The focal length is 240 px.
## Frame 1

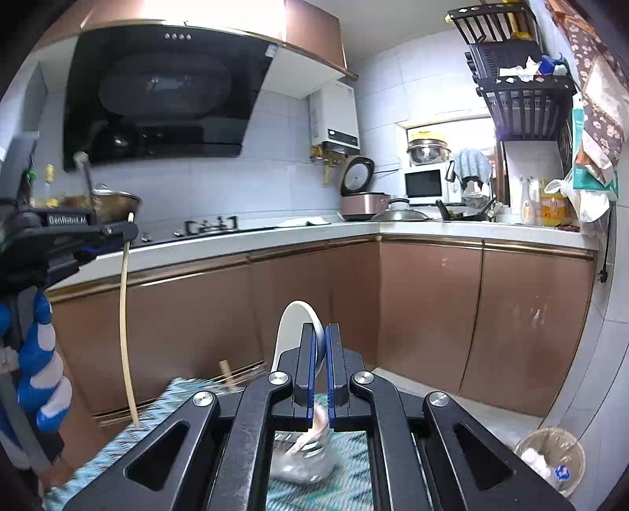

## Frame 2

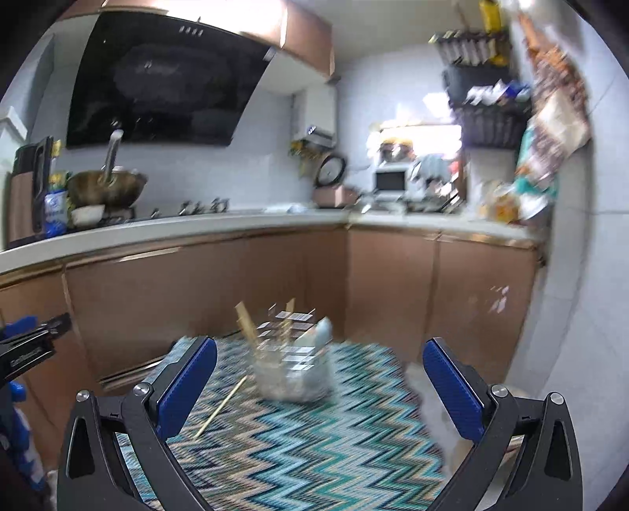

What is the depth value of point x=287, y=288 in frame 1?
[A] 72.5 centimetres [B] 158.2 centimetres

A

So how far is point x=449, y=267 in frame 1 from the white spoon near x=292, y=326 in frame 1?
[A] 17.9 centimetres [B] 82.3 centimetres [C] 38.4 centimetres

B

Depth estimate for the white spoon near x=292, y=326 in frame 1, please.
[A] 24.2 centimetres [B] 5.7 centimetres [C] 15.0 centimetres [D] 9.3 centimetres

C

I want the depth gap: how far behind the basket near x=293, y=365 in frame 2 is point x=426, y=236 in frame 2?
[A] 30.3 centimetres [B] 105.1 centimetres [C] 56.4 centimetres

C

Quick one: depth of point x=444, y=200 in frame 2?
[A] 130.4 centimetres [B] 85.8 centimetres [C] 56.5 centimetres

A

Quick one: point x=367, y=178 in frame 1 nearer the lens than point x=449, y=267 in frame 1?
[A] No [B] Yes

A

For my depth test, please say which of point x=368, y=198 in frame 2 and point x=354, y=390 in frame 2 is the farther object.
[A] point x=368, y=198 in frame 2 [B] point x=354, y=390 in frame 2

A

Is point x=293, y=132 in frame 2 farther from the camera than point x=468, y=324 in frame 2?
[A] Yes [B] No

A

